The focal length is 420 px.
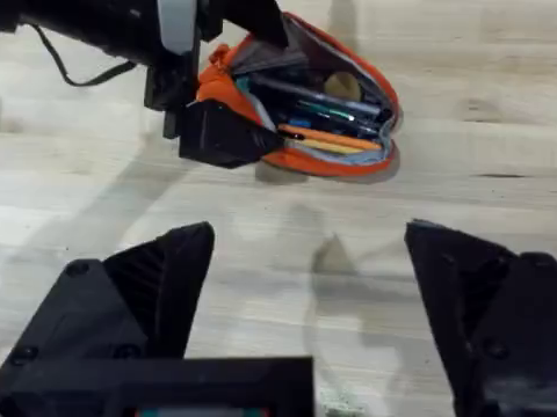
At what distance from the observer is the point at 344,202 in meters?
0.47

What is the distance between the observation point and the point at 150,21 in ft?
0.94

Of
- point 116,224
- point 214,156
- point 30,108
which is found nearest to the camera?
point 214,156

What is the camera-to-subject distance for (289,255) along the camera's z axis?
0.47 metres

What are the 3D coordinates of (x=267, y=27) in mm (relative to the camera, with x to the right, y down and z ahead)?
(-10, -166, 386)

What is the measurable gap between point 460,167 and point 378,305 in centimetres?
17.2

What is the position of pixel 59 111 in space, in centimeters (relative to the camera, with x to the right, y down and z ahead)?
(-26.9, -12.0, 54.2)

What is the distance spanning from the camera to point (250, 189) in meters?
0.49

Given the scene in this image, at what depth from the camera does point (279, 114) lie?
453 mm

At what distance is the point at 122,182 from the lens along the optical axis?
516mm

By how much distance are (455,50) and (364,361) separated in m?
0.35

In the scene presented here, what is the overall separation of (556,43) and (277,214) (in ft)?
1.17

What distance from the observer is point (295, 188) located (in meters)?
0.48

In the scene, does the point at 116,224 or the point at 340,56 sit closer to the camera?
the point at 340,56

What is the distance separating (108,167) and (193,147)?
0.24m

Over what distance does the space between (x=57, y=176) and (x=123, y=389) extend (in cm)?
50.4

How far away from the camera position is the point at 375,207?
0.46m

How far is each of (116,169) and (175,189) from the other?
3.11 inches

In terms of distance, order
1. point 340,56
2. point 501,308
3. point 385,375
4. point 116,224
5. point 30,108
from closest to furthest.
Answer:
point 501,308 < point 340,56 < point 385,375 < point 116,224 < point 30,108

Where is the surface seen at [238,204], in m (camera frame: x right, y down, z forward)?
(-0.045, -0.005, 0.487)

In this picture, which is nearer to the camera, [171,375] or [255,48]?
[171,375]

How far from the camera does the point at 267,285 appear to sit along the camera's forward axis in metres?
0.47

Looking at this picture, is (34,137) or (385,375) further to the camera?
(34,137)
